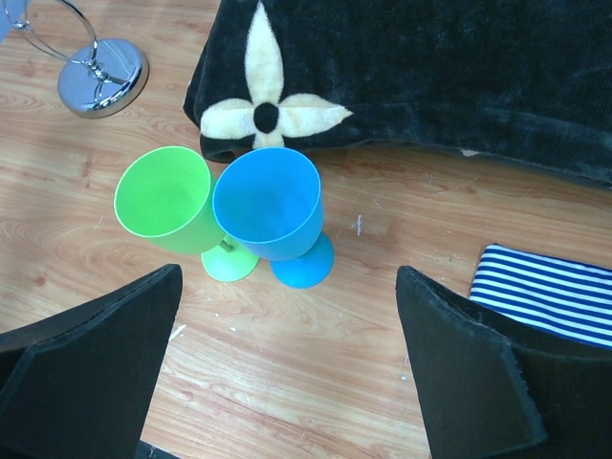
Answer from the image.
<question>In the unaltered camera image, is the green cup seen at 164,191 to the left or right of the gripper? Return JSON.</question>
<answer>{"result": "left"}</answer>
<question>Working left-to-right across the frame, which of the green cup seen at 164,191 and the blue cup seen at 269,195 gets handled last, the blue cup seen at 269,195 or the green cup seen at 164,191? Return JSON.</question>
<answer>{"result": "the blue cup"}</answer>
